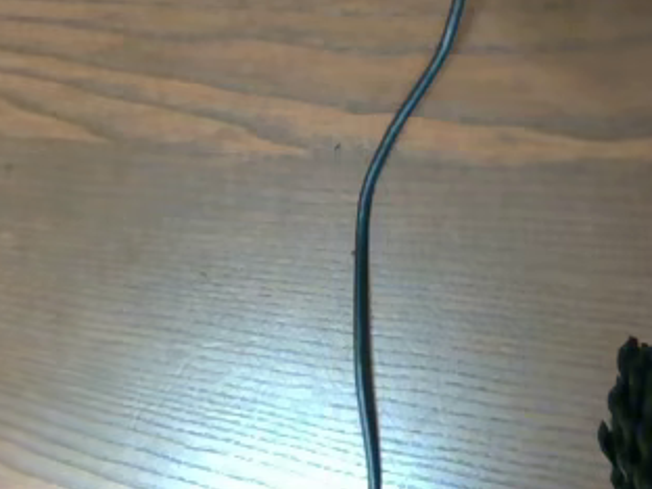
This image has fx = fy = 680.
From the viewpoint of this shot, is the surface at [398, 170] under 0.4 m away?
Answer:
yep
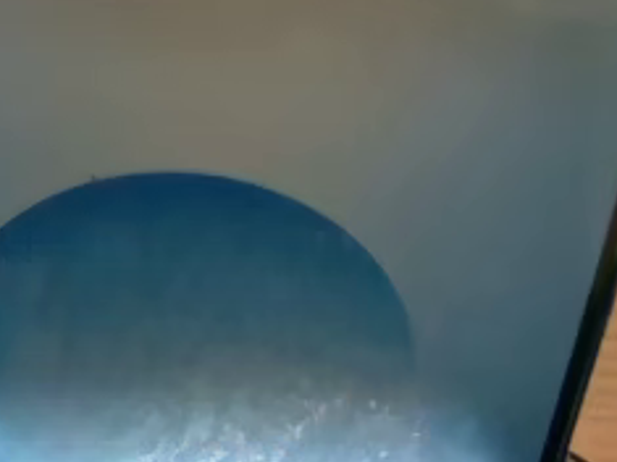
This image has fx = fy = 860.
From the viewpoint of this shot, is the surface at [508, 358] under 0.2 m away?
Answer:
yep
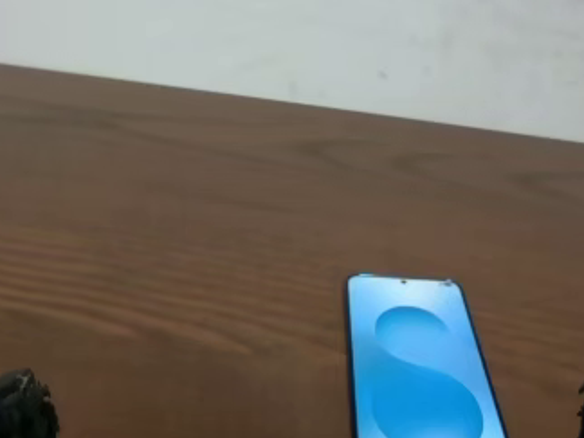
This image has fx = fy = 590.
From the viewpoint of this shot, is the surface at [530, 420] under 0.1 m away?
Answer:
nope
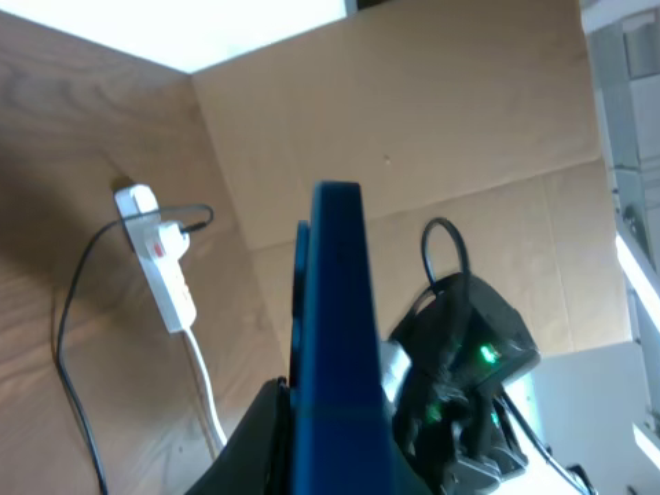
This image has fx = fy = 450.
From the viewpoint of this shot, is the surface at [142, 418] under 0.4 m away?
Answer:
nope
